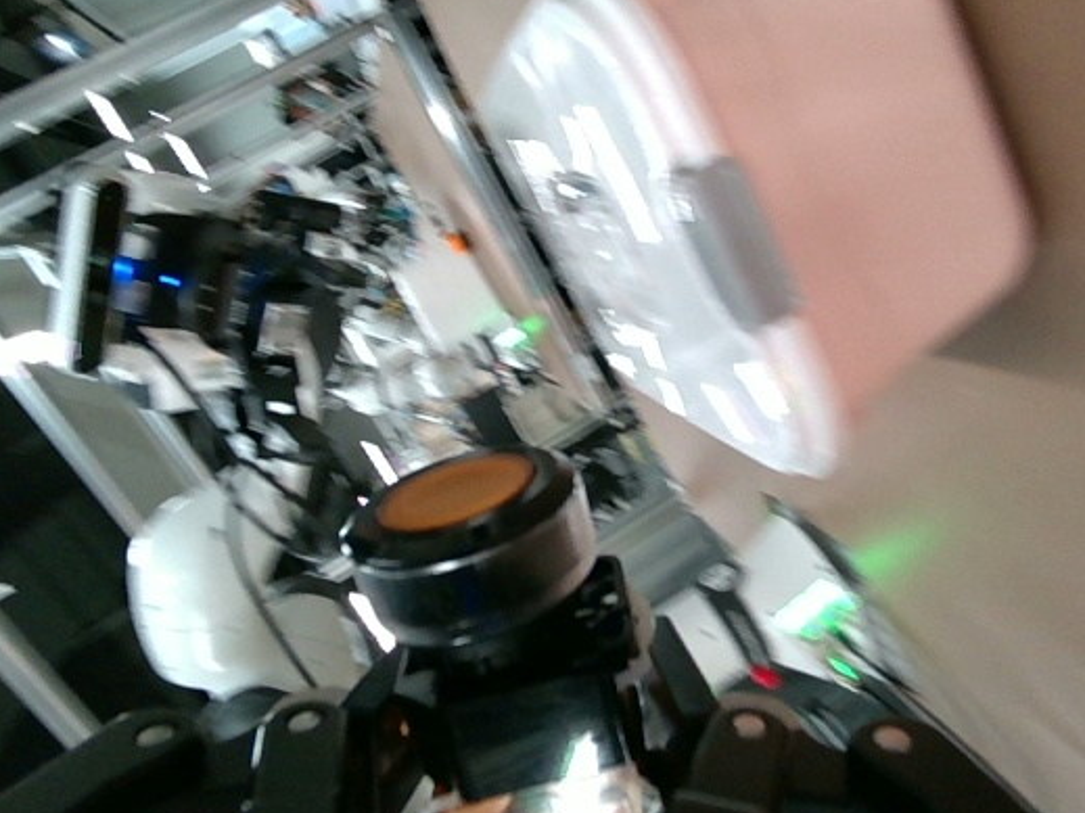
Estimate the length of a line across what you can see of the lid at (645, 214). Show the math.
Real size ~ 22.8 cm
Edge pixels: (533, 5), (784, 470)
Apparent size = sqrt((784 - 533)**2 + (470 - 5)**2) = 528 px
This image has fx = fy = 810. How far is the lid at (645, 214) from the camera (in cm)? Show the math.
Depth = focal length * real size / apparent size = 810 * 22.8 / 528 = 35.0 cm
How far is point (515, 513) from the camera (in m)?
0.127
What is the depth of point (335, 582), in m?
0.468
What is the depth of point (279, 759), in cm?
10.4
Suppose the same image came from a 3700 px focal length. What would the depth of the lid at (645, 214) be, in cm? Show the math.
Depth = focal length * real size / apparent size = 3700 * 22.8 / 528 = 159.8 cm
